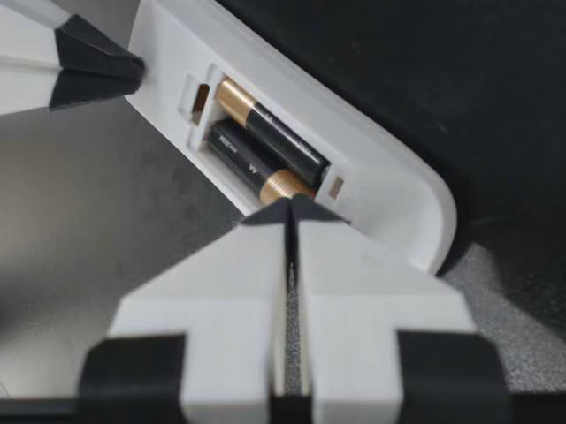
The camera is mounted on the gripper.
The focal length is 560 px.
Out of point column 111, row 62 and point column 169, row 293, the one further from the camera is point column 111, row 62.
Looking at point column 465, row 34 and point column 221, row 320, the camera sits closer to point column 221, row 320.
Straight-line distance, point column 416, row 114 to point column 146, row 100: 10cm.
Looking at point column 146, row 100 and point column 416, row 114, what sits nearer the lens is point column 416, row 114.
